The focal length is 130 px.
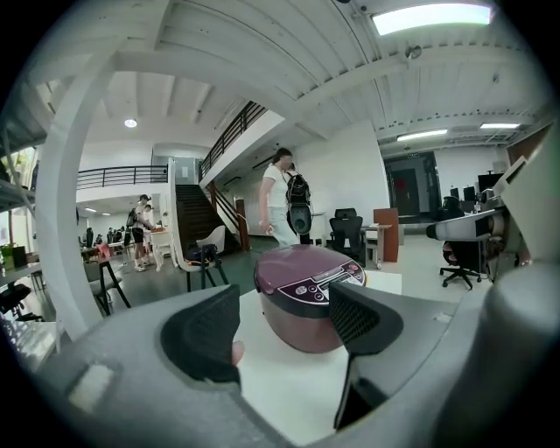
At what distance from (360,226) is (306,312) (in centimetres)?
206.4

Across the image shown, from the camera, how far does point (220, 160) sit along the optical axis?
3.48 meters

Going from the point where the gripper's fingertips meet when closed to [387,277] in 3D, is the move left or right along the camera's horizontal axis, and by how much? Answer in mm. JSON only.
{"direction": "right", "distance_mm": 503}

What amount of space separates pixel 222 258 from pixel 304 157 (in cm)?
308.7

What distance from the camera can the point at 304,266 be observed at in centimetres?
29.7

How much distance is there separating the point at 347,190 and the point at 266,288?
2.75m

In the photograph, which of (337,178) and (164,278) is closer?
(164,278)

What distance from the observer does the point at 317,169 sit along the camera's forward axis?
2.91m

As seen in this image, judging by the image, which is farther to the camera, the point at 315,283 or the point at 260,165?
the point at 260,165

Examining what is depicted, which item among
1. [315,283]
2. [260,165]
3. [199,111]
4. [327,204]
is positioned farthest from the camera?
[199,111]

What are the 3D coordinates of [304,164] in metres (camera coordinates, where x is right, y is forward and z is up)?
(0.572, 3.101, 1.394)

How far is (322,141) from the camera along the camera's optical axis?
8.825 feet

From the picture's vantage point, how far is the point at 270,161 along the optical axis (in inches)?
125.15

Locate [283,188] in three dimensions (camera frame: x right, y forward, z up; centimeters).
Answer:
(2.3, 144.8, 35.4)

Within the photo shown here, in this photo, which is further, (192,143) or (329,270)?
(192,143)

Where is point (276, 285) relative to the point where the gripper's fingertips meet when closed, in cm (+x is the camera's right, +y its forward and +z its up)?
(-1.8, 14.2, -8.1)

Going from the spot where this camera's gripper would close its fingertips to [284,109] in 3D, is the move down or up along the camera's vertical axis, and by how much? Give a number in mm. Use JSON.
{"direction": "up", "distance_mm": 1648}

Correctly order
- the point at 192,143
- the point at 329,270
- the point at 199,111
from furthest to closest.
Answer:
1. the point at 192,143
2. the point at 199,111
3. the point at 329,270

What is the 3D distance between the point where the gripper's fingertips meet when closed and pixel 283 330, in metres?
0.23

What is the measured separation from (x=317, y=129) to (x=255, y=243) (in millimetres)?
3316

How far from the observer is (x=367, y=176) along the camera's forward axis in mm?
2209

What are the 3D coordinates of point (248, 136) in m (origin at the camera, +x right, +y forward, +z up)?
(-0.714, 2.466, 1.779)

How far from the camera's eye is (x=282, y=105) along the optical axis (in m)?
1.48

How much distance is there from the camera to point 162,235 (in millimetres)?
2052

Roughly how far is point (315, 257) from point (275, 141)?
317.0 cm

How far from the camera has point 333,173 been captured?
2658 millimetres

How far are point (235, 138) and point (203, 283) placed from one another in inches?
136.88
